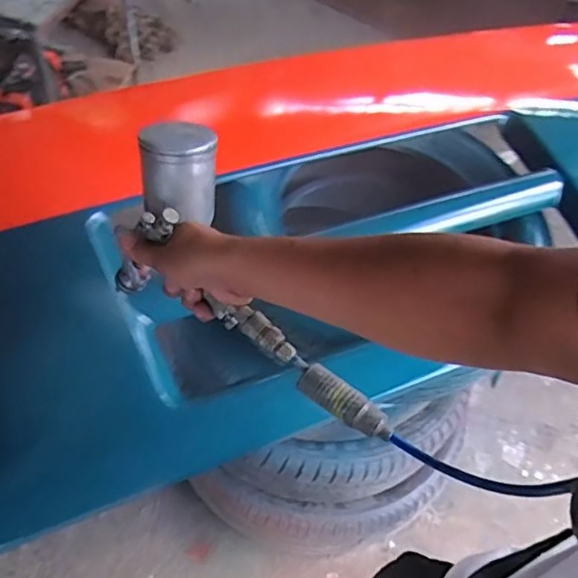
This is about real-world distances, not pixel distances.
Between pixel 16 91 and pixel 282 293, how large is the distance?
1.55 metres

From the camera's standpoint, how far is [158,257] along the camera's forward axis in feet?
1.79

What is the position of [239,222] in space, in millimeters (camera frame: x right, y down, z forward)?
(-77, -104, 917)

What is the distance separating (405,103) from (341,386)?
1507mm

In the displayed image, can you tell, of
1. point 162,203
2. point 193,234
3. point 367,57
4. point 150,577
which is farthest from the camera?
point 367,57

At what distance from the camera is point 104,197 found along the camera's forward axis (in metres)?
1.53

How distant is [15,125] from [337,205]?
0.80 meters

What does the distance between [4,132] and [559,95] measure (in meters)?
1.50

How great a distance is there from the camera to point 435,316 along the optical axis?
0.41m

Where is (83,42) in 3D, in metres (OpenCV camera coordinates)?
(-0.829, -0.991, 2.369)

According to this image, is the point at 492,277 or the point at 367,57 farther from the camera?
the point at 367,57

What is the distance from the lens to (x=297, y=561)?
124.8 centimetres

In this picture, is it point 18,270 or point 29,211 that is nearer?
point 18,270

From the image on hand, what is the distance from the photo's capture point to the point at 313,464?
3.231 ft

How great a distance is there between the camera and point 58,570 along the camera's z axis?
48.23 inches

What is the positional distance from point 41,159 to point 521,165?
1.08 m

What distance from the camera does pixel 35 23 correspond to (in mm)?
1397

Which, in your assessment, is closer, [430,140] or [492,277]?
[492,277]

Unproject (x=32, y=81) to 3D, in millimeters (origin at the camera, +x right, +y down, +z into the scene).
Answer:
(-744, -602, 1706)

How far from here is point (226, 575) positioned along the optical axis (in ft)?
4.09

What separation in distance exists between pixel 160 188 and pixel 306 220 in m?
0.63

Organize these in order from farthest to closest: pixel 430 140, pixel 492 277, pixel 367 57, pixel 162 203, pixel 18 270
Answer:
pixel 367 57 > pixel 430 140 > pixel 18 270 > pixel 162 203 > pixel 492 277

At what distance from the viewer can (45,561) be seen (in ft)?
4.04
